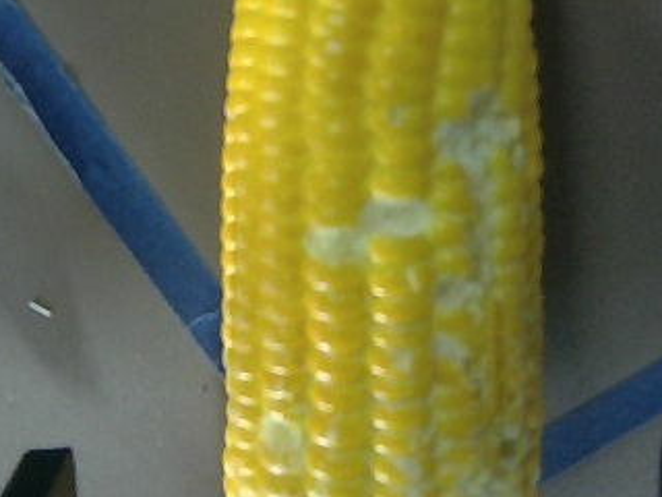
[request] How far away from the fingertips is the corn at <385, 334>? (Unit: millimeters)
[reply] 43
